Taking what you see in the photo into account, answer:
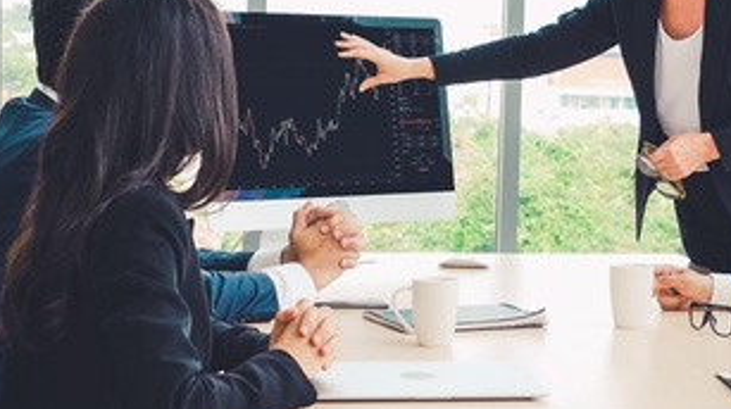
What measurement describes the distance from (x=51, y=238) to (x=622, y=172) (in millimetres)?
3028

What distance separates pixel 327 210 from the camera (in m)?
2.46

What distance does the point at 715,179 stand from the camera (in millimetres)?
2903

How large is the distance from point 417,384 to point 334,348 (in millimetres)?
116

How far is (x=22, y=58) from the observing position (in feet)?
14.7

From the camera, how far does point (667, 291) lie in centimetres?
243

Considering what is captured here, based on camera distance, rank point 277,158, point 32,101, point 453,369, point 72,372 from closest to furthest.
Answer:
point 72,372
point 453,369
point 32,101
point 277,158

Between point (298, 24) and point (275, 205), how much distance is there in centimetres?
36

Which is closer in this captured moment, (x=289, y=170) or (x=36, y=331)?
(x=36, y=331)

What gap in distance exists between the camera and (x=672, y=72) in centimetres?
301

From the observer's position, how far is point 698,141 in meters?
2.81

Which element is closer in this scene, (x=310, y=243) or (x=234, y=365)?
(x=234, y=365)

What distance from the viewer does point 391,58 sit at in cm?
280

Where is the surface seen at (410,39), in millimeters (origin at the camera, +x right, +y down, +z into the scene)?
(96, -346, 2889)

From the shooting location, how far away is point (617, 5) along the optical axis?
3.09 meters

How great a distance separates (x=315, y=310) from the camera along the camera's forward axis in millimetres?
1738

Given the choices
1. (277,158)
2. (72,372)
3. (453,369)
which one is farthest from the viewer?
(277,158)

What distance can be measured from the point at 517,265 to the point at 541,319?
2.46 feet

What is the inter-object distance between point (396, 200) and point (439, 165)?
0.13 meters

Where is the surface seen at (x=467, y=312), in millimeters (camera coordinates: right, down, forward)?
(172, 182, 2308)

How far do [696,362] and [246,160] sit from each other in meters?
1.02

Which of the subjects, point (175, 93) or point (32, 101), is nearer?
point (175, 93)

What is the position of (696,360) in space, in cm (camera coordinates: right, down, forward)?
(48, 23, 197)
